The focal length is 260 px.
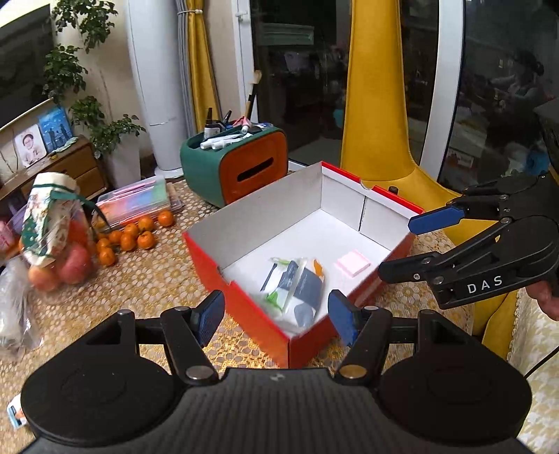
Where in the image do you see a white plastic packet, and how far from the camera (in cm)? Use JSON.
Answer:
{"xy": [295, 286], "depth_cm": 32.9}

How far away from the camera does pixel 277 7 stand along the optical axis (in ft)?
4.371

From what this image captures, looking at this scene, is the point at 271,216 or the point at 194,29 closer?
the point at 271,216

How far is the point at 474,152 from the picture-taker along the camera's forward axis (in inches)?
46.39

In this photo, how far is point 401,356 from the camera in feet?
0.949

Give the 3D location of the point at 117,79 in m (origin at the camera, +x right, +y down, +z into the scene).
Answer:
(-1.012, -0.975, 1.225)

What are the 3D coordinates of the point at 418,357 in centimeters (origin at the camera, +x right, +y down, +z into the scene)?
(4.0, 3.5, 6.0)

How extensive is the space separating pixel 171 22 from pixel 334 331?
1.650m

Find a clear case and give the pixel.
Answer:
(136, 201)

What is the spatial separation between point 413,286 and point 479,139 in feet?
4.458

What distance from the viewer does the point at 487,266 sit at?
0.111 m

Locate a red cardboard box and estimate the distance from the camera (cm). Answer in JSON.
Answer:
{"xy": [245, 304], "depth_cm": 26.3}

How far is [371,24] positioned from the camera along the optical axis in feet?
1.276

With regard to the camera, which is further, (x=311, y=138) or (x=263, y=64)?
(x=311, y=138)

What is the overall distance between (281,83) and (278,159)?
1.514 metres

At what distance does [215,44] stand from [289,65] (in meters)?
0.669

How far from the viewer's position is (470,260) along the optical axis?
0.402ft

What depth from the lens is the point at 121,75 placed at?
1229 millimetres

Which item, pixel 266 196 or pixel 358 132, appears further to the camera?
pixel 358 132

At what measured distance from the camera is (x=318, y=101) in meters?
2.125
